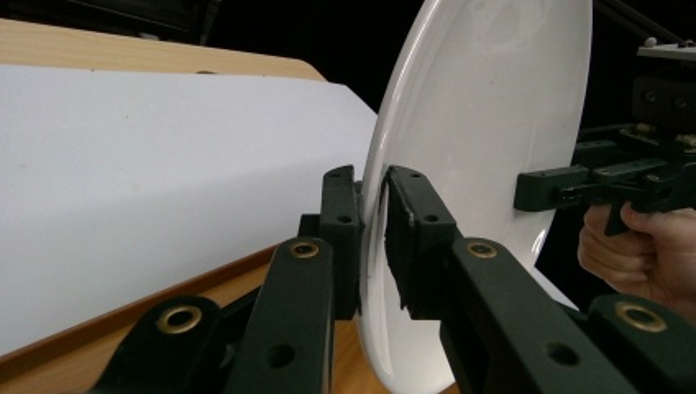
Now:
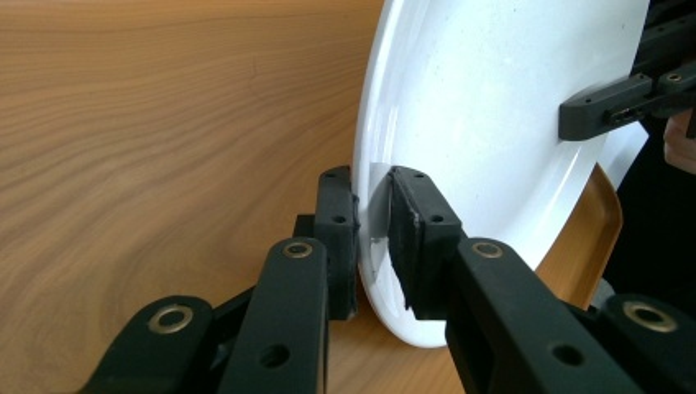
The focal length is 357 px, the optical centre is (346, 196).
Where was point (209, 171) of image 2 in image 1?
out of view
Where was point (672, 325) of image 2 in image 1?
on the gripper
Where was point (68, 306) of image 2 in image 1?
out of view
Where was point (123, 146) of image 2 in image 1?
out of view
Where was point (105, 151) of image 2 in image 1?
out of view
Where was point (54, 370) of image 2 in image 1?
out of view
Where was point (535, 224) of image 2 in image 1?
out of view
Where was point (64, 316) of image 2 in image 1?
out of view
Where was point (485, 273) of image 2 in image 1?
on the gripper
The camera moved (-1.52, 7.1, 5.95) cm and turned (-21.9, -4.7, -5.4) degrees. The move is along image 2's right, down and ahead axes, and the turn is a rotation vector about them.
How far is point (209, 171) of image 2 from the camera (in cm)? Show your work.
Match in image 1: out of view, so can't triangulate
Estimated depth ~ 13.7 cm
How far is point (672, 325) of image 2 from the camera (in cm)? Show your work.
Match in image 1: it moves with the camera, so can't triangulate
Estimated depth ~ 5.7 cm
